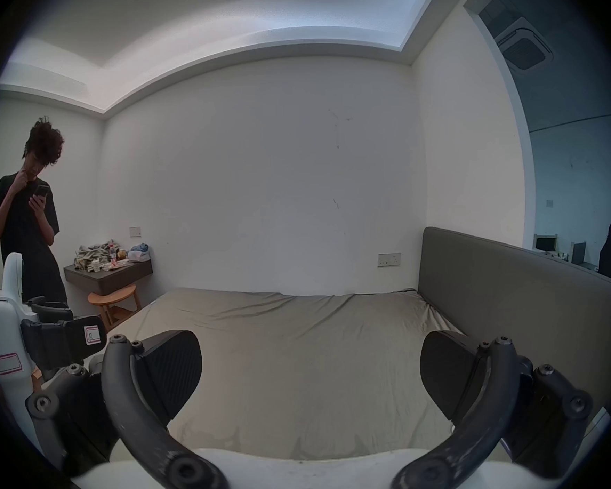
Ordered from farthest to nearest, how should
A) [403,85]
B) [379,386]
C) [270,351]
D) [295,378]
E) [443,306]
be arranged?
[403,85]
[443,306]
[270,351]
[295,378]
[379,386]

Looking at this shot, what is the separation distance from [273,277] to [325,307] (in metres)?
0.446

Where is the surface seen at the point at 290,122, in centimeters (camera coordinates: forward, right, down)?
(120.7, -10.9, -85.3)

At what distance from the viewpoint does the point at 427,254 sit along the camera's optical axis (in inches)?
47.20

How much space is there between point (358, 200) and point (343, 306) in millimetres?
717

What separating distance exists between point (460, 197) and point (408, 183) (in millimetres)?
436

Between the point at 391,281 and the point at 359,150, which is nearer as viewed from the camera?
the point at 359,150

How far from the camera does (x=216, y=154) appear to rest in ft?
4.173

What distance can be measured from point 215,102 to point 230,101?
5.24 inches

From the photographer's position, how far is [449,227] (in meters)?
1.007

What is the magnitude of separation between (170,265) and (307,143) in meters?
1.500

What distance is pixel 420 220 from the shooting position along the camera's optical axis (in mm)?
1283

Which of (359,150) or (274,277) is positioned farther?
(274,277)

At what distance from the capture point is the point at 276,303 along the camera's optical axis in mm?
1299

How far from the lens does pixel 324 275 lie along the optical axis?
140.5 centimetres

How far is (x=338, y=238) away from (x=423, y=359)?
1.284 m

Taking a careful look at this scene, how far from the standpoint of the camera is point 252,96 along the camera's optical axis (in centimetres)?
117.1

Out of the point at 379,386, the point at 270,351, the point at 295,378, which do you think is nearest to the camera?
the point at 379,386

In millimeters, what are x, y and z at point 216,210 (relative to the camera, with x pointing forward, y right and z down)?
(1353, -662, -244)

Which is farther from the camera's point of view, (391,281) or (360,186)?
(391,281)

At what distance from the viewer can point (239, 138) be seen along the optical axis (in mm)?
1245

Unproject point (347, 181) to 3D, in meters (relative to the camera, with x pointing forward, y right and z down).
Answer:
(1.270, 0.284, -0.426)

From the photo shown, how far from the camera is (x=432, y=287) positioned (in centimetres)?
112.1
